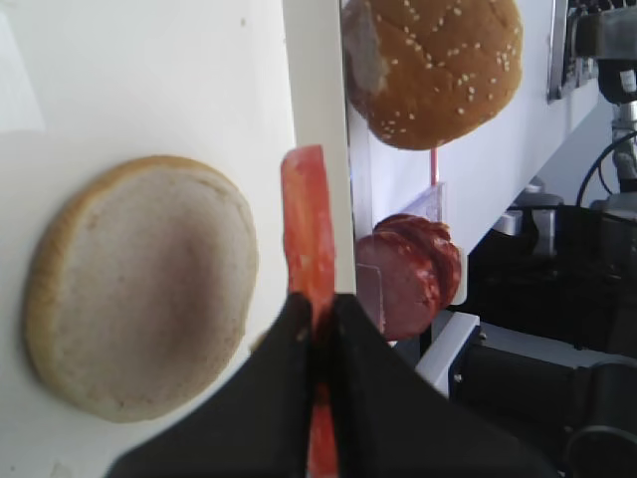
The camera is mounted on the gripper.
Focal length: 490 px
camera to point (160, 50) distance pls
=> 16.4 centimeters
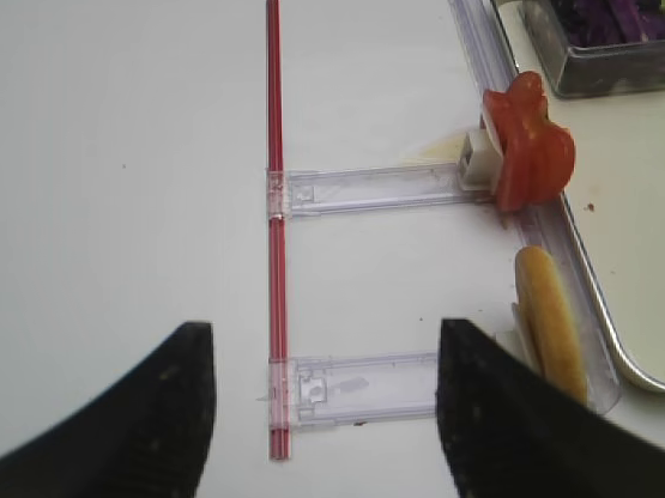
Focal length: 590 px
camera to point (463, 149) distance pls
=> 39.1 centimeters
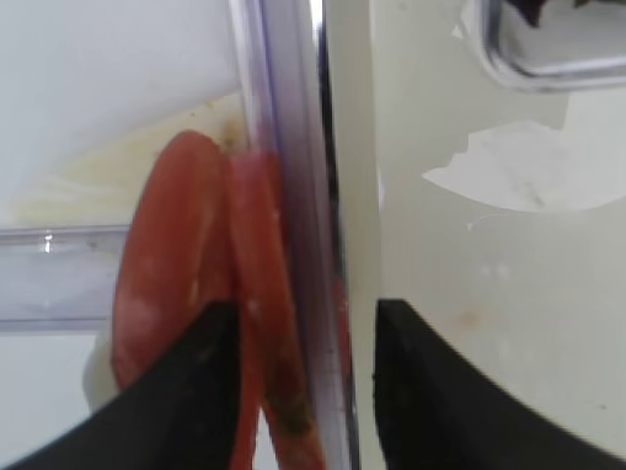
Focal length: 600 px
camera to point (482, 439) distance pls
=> 7.1 centimeters
